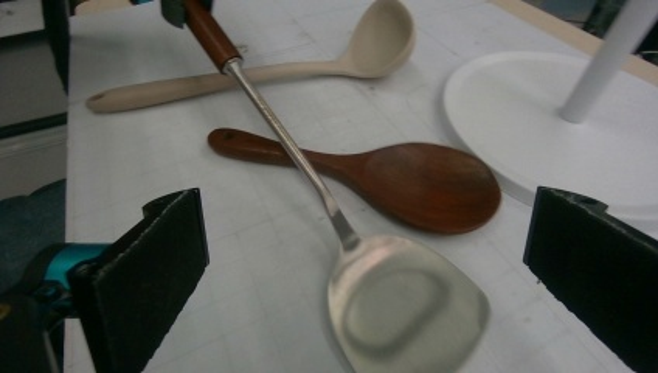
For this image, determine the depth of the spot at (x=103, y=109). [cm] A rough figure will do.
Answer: roughly 29 cm
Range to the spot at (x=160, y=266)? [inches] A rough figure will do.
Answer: roughly 3 in
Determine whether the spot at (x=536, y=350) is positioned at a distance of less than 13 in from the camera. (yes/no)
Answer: yes
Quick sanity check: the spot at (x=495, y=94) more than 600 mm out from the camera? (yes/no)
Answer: no
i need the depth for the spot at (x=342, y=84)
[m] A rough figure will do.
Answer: roughly 0.32 m
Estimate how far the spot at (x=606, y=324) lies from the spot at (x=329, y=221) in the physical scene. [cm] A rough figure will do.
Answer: roughly 16 cm
